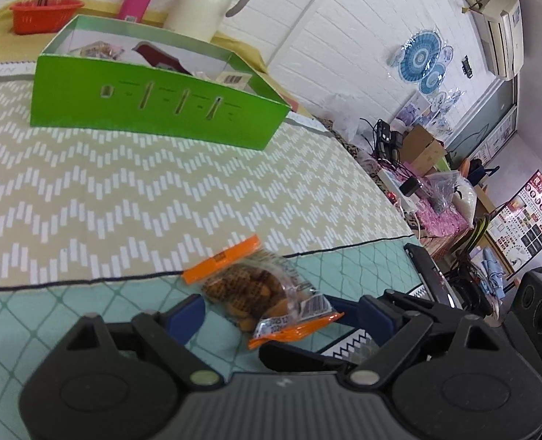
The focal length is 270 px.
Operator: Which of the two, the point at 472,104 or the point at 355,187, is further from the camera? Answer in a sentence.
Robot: It would be the point at 472,104.
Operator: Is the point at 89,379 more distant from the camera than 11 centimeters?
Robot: no
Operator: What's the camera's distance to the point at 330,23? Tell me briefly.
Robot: 73.1 centimeters, roughly.
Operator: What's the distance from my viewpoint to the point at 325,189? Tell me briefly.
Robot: 36.2 centimeters, roughly.
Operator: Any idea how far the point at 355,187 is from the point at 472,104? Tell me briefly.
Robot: About 205.7 centimeters.
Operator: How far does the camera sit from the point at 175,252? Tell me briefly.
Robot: 17.5 centimeters.
